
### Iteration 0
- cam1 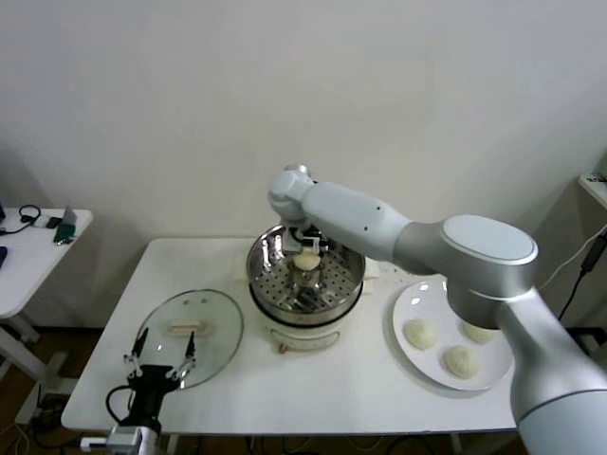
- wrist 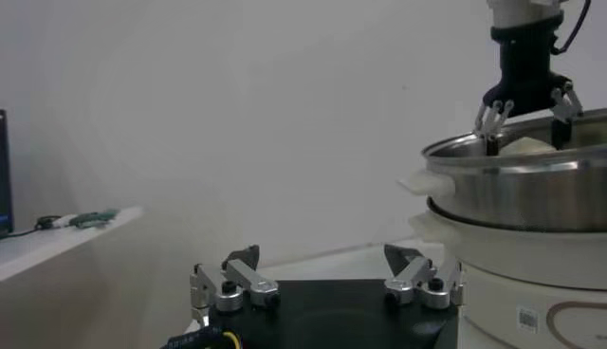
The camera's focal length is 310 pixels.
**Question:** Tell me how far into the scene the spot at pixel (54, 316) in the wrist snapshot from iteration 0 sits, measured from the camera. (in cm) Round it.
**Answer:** 81 centimetres

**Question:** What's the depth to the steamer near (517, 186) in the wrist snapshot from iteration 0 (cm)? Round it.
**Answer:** 29 centimetres


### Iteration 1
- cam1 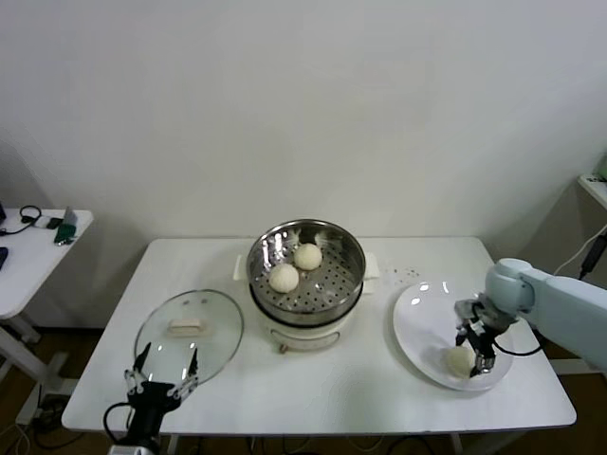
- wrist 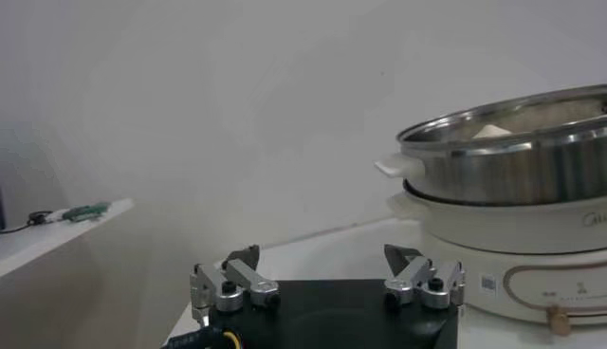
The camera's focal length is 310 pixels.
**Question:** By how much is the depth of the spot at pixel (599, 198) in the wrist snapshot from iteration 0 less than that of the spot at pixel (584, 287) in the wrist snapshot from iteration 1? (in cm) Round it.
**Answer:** 5 centimetres

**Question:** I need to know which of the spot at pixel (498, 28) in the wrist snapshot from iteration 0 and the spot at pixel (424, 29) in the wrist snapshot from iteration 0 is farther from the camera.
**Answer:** the spot at pixel (424, 29) in the wrist snapshot from iteration 0

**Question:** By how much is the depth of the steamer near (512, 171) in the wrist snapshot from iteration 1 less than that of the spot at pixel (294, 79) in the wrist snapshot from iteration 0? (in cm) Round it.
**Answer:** 36 centimetres

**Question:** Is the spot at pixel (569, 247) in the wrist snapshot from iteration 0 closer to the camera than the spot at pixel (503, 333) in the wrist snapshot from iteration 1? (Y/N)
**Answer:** Y

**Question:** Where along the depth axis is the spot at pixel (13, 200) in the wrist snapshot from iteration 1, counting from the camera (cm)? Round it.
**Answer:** 76 centimetres

